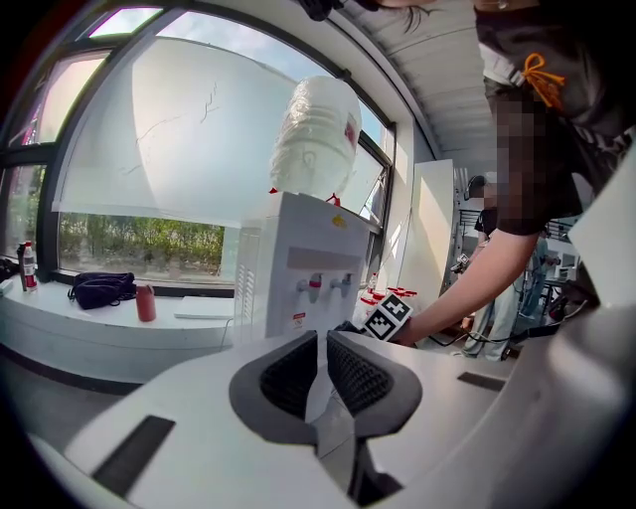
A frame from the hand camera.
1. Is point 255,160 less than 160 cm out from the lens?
yes
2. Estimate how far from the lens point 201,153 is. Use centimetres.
approx. 58.8 cm
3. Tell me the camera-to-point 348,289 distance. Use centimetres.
approx. 40.9 cm
